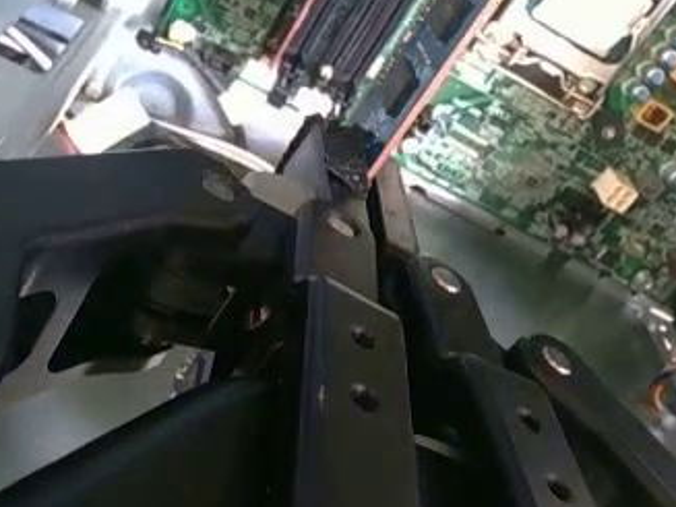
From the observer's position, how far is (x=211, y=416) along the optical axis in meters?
0.08

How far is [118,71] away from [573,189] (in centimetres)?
17.3

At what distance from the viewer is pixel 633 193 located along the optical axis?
0.978ft

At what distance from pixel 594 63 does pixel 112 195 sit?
0.22 meters

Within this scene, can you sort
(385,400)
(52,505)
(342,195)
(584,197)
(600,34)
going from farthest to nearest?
(584,197) → (600,34) → (342,195) → (385,400) → (52,505)

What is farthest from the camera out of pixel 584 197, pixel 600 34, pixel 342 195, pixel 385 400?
pixel 584 197

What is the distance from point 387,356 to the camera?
0.09 meters

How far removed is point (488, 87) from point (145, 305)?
20.5 centimetres

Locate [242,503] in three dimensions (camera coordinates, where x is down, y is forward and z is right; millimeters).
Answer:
(22, 73, -8)

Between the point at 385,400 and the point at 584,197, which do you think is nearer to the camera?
the point at 385,400

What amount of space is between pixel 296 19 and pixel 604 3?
0.328 feet

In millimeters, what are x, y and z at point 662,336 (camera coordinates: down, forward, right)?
(33, 329, 129)

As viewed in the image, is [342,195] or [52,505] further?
[342,195]

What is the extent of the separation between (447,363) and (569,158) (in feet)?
0.71

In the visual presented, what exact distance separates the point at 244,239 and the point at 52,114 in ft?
0.39

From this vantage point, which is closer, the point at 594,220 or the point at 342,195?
the point at 342,195

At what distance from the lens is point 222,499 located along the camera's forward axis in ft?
0.24

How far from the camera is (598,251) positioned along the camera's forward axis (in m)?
0.33

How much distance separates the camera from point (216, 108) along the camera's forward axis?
0.979 feet

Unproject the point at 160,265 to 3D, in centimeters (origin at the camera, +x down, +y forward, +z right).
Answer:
(0.2, 10.4, -2.3)

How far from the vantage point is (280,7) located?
0.27 m

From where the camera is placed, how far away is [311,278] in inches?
3.94

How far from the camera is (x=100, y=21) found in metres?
0.26
